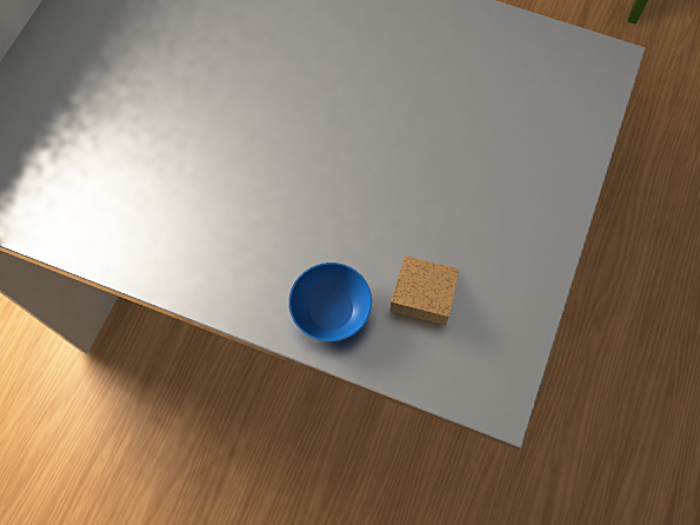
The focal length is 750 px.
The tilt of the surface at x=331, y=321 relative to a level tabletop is 1 degree.
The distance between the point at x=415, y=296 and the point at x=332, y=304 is 13.5 cm.
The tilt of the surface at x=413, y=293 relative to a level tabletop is 25 degrees.
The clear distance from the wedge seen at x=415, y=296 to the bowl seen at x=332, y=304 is 2.9 cm.
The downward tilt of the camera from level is 68 degrees.
